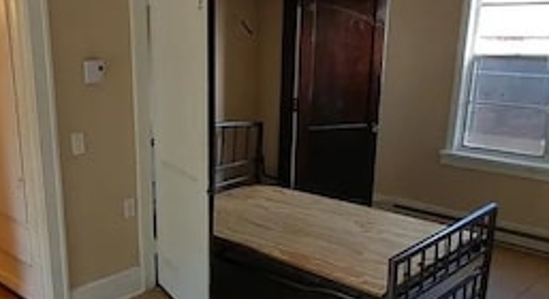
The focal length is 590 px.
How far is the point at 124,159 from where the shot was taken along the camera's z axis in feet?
11.2

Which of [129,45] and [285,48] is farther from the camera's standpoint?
[285,48]

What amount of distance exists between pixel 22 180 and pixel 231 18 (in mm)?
2627

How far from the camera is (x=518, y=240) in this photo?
4.82 meters

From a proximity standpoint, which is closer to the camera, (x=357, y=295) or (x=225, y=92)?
(x=357, y=295)

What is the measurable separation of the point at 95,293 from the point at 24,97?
1240 millimetres

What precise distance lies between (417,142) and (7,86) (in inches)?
138

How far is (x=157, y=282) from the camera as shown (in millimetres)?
3693

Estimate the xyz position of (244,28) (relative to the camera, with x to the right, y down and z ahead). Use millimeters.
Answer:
(-302, -1031, 5272)

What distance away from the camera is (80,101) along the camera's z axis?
312 cm

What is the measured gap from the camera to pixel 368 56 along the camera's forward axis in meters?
4.75

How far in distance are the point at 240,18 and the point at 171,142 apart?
2.19 meters

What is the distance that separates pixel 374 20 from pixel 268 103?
122 centimetres

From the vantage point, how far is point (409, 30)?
529 centimetres

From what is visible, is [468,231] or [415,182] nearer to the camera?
[468,231]

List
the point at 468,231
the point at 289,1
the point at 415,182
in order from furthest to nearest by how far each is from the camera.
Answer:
the point at 415,182
the point at 289,1
the point at 468,231

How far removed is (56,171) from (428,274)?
2.01m

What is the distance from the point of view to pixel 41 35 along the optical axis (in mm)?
2885

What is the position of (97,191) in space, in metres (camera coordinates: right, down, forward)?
(-1.04, 0.24, 3.28)

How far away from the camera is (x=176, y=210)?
336 centimetres

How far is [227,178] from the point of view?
193 inches

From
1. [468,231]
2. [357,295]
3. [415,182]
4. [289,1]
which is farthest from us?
[415,182]

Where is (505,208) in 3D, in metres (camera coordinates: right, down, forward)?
(1.72, 0.48, 4.92)
